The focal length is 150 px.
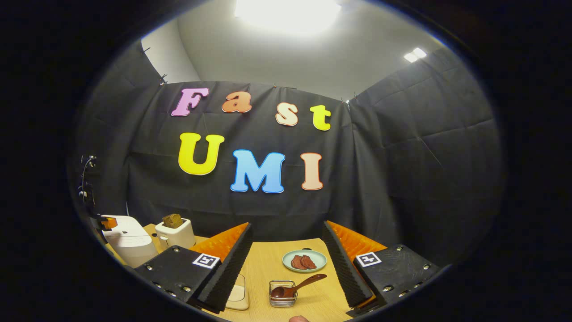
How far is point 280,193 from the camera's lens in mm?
904

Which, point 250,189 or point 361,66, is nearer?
point 250,189

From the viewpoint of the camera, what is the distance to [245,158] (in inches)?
35.38

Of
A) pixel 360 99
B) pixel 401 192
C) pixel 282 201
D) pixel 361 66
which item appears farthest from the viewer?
pixel 361 66

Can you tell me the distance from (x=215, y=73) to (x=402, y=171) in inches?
123.77

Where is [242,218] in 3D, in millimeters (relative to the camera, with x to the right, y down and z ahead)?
(-278, 393, 814)

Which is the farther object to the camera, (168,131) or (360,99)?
(360,99)

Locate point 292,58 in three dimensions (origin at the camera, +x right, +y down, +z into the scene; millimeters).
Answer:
(82, -1839, 1640)

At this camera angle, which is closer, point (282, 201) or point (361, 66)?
point (282, 201)

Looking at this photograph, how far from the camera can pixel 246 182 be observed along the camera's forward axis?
87.1cm

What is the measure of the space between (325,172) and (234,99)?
0.931 meters

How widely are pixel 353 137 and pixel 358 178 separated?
15.66 inches

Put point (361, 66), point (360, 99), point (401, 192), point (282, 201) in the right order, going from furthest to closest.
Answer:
point (361, 66) → point (360, 99) → point (282, 201) → point (401, 192)

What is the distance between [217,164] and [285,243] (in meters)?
0.692

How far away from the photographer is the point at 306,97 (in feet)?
3.812

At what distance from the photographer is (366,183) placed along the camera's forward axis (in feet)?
2.787

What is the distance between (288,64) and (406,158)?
2226mm

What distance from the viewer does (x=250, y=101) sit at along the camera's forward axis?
1.001 metres

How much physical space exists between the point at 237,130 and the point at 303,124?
1.628 feet

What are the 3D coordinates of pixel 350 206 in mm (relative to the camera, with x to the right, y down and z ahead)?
(436, 332, 882)

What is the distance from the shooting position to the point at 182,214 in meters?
0.710

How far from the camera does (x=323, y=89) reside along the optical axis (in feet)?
7.396

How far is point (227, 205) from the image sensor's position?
31.94 inches
